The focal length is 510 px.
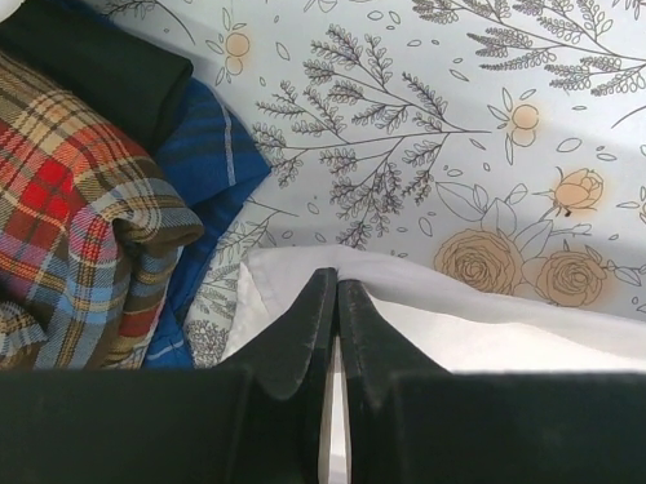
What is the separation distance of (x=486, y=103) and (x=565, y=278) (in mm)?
84

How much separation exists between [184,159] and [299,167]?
0.055 m

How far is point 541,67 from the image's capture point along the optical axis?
0.201 metres

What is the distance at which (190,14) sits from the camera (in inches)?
9.75

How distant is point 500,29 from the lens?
20.2 centimetres

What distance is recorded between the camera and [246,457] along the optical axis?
34 millimetres

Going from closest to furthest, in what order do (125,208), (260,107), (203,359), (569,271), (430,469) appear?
(430,469)
(125,208)
(569,271)
(260,107)
(203,359)

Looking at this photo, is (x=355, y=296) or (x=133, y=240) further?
(x=133, y=240)

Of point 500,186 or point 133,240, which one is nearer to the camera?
point 133,240

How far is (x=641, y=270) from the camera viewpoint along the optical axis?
0.209 meters

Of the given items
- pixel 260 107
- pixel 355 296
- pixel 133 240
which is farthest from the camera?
pixel 260 107

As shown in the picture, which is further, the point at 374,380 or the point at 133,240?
the point at 133,240

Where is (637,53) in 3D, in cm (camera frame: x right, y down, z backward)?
(12.2, -7.3, -18.8)

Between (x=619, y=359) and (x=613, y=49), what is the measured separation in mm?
125

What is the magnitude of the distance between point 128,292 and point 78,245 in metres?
0.044

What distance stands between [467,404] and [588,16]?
20.9 centimetres

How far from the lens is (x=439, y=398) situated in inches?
1.29

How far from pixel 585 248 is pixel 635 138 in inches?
1.94

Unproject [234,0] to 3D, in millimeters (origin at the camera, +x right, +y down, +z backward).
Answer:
(-42, -115, -238)

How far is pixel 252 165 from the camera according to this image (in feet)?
0.807

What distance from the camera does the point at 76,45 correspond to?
218mm

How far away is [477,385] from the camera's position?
0.109 ft

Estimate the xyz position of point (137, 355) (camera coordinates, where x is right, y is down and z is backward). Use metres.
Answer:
(-0.092, 0.057, -0.258)
